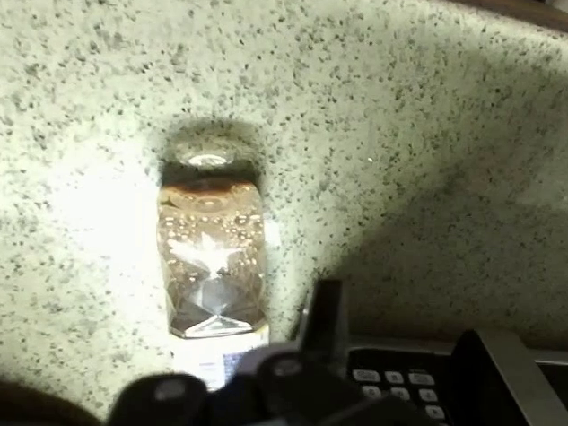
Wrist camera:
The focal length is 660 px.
How much farther away does point (282, 52) sit than point (258, 410)?
Answer: about 10.8 in
How much farther away does point (564, 299) sit than point (443, 65)?
Answer: about 3.8 in
How much farther away does point (45, 317) sit than point (170, 55)?
Answer: about 2.7 in
How far does the camera sit from the counter seen at (401, 124)?
Answer: about 16.3 in
Estimate the distance from the camera to point (179, 37).
Answer: about 14.9 in
If you stretched a string from the counter seen at (401, 124) straight to point (564, 299), how long would it be?
Answer: about 8.3 in
